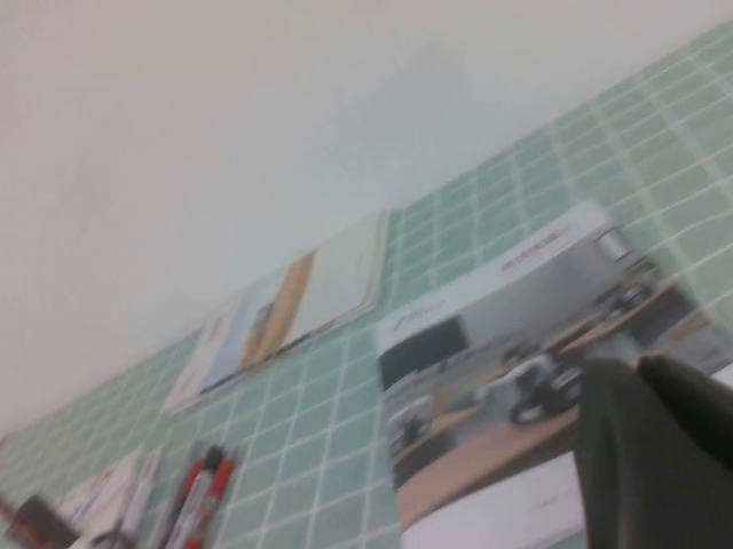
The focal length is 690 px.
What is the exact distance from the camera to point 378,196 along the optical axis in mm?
805

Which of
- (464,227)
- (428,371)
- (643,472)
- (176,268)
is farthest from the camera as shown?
(176,268)

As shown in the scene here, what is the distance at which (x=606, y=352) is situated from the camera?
0.41 meters

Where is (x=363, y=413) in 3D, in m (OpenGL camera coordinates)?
(0.005, -0.100, -0.523)

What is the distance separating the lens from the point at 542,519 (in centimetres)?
34.2

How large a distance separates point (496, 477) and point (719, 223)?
0.22 m

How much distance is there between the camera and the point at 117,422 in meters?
0.85

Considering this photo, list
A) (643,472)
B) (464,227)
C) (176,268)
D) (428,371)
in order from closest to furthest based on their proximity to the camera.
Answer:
(643,472) < (428,371) < (464,227) < (176,268)

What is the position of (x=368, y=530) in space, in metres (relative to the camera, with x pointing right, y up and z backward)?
(0.007, -0.151, -0.423)

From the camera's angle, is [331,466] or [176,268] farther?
[176,268]

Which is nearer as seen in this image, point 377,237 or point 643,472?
point 643,472

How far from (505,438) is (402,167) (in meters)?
0.44

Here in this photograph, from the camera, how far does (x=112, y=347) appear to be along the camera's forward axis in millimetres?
1005

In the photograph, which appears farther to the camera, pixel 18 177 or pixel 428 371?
pixel 18 177

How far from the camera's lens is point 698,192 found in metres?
0.48

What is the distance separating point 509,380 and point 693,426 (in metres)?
0.37

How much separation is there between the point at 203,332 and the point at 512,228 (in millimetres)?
458

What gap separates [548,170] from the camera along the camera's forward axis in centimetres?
64.2

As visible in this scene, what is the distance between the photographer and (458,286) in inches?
22.37

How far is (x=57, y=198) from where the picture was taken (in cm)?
86.8

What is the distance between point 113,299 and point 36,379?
0.23 meters

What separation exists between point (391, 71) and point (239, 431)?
1.293ft

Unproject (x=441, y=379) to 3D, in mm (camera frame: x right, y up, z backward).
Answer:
(58, -67, -479)
